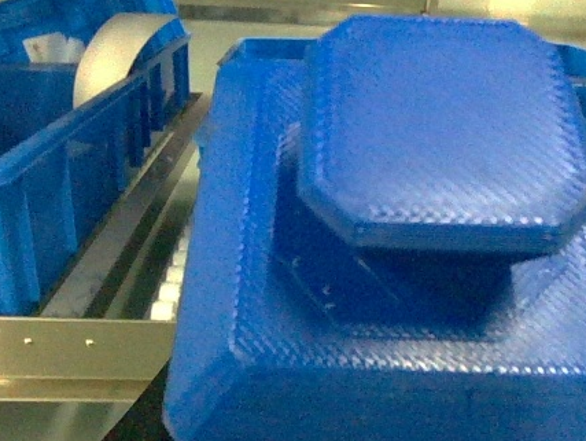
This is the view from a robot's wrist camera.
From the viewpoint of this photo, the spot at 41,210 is 571 millimetres away.
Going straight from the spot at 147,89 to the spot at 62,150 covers 380 millimetres.
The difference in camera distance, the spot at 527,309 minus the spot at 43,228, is -516 millimetres.
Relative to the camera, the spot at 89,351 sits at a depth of 543 millimetres.
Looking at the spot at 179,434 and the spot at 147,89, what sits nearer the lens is the spot at 179,434.
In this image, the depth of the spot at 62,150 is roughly 595 millimetres.
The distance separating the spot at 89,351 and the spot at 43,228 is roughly 136 millimetres.
